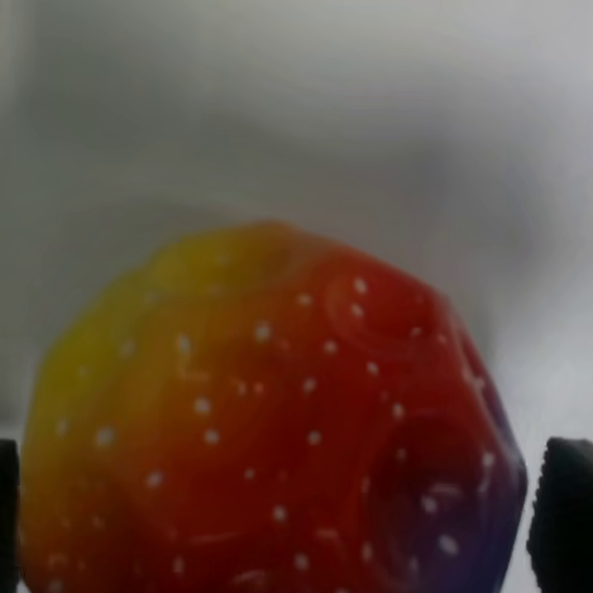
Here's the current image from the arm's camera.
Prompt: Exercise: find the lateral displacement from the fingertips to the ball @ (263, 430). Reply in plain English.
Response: Seen from the wrist camera, the ball @ (263, 430) is offset from the fingertips by 0.4 cm to the left.

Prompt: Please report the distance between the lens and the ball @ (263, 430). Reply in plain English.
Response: From the lens, the ball @ (263, 430) is about 8.0 cm away.

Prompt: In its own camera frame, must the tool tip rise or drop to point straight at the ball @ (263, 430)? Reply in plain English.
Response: To face the ball @ (263, 430) head-on, the arm should shift in its camera frame up.

